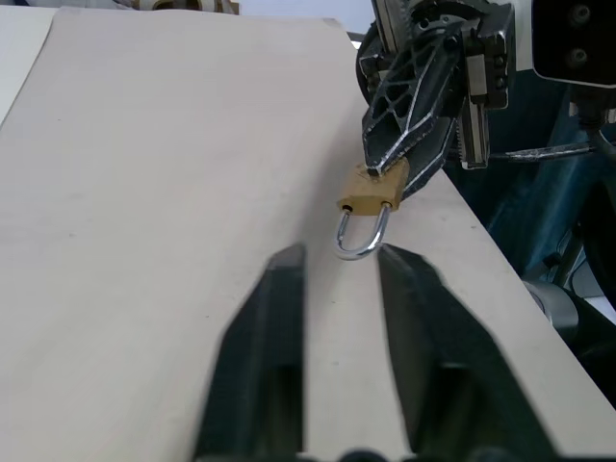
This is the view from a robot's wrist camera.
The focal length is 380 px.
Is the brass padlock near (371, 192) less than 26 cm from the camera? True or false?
True.
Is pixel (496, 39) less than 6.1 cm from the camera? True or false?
False.
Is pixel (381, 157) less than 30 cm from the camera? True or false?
True.
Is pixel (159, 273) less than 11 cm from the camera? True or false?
False.
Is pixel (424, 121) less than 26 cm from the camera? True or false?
True.
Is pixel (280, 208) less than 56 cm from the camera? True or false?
True.
